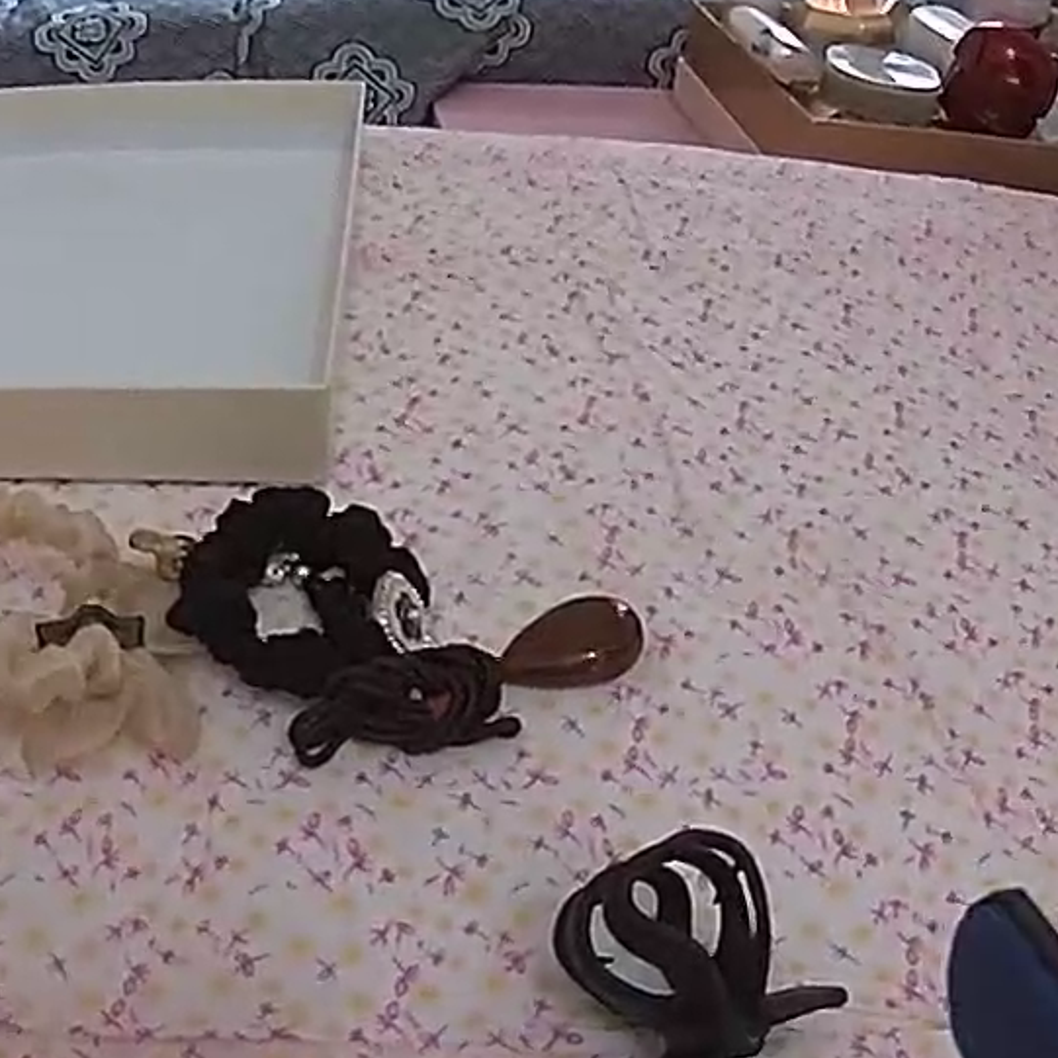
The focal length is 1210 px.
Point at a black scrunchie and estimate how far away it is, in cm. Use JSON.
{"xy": [349, 546], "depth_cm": 30.7}
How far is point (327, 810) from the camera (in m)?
0.263
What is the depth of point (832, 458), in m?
0.371
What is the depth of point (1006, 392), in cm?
40.8
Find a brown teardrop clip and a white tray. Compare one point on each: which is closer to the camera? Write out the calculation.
Brown teardrop clip: pixel (577, 644), depth: about 29.6 cm
White tray: pixel (100, 282), depth: about 42.7 cm
Compare the depths: 29.6 < 42.7
Answer: brown teardrop clip
